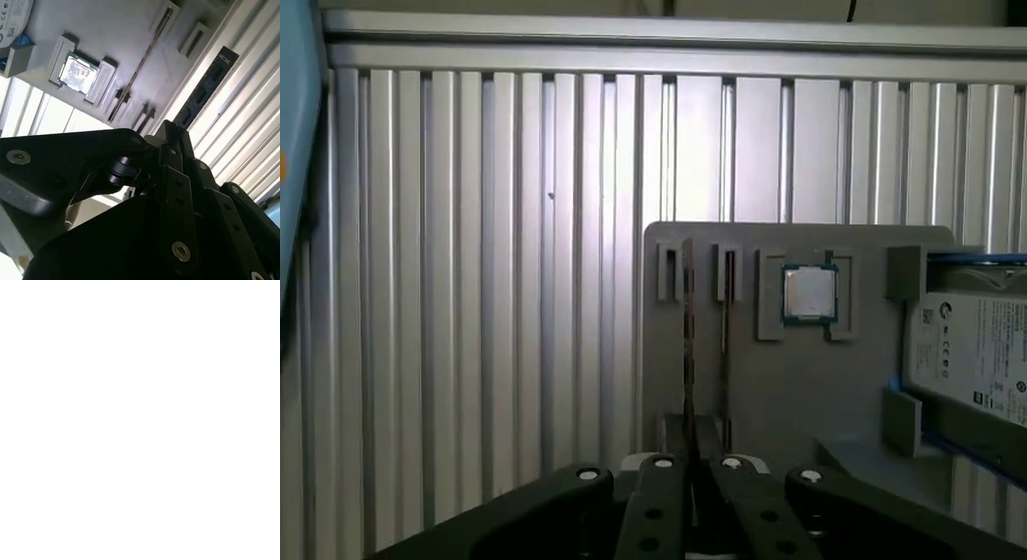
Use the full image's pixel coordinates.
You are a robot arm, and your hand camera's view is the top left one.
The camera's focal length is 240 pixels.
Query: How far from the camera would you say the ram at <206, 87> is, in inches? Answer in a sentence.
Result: The z-distance from the camera to the ram at <206, 87> is 5.3 inches.
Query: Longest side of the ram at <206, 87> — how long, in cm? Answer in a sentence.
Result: The true length of the ram at <206, 87>, not its pixel size, is 5.2 centimetres.
